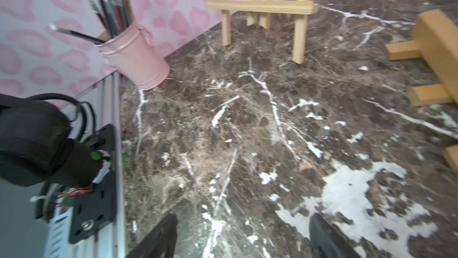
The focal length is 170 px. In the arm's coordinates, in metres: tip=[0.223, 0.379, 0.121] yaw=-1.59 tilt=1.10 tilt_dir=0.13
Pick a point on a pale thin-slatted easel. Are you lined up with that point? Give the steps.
Pale thin-slatted easel: at (302, 7)
Where the gripper would land if it went straight down: (273, 238)
Offset right in the image ~ 0.079 m
Offset up in the image ~ 0.251 m
Image right, in the arm's axes = (cos(yaw), sin(yaw)) = (cos(-1.59), sin(-1.59)) = (-0.019, -1.000)
Image up, in the arm's axes = (-sin(yaw), cos(yaw)) = (1.000, -0.019)
Move = offset right * image right + offset up * image up = 0.079 * (-0.019, -1.000) + 0.251 * (1.000, -0.019) = (0.249, -0.084) m
Goal = tip + move = (0.223, 0.379) + (0.249, -0.084) = (0.472, 0.295) m
Length of the move = sqrt(0.249**2 + (-0.084)**2) = 0.263 m
Lined up (within 0.02 m)? 0.263 >= 0.02, so no
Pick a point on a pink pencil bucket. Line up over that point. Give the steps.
Pink pencil bucket: at (129, 51)
Where the gripper would land if it went straight down: (273, 238)
Offset right in the image ~ -0.239 m
Offset up in the image ~ 0.289 m
Image right, in the arm's axes = (cos(yaw), sin(yaw)) = (cos(-1.59), sin(-1.59)) = (-0.019, -1.000)
Image up, in the arm's axes = (-sin(yaw), cos(yaw)) = (1.000, -0.019)
Move = offset right * image right + offset up * image up = -0.239 * (-0.019, -1.000) + 0.289 * (1.000, -0.019) = (0.294, 0.234) m
Goal = tip + move = (0.223, 0.379) + (0.294, 0.234) = (0.517, 0.613) m
Length of the move = sqrt(0.294**2 + 0.234**2) = 0.376 m
Lined up before the move (within 0.02 m)? 0.376 >= 0.02, so no
